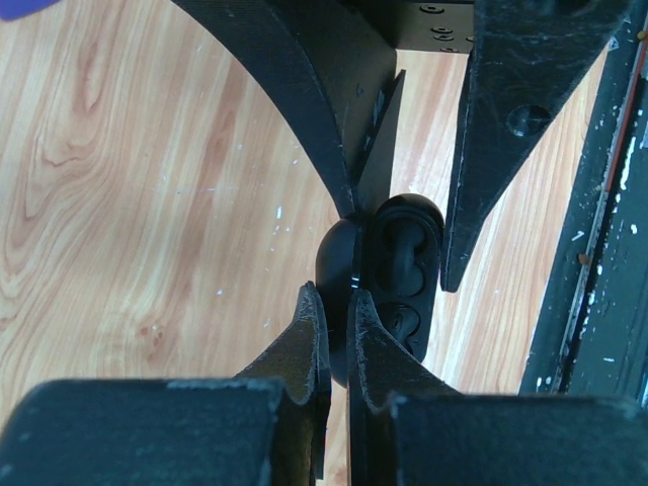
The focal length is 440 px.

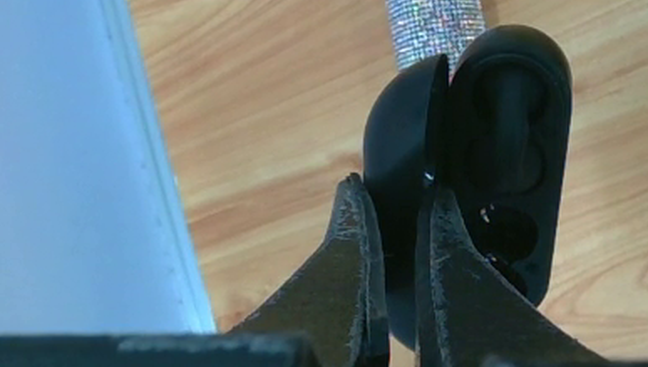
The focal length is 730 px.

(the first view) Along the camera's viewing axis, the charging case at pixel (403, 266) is 13.7 cm out.
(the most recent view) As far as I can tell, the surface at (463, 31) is 28.6 cm from the camera.
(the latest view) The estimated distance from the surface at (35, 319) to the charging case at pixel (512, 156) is 33.0 cm.
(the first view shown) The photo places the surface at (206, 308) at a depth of 31.2 cm.
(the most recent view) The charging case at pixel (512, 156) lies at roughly 13.5 cm from the camera.
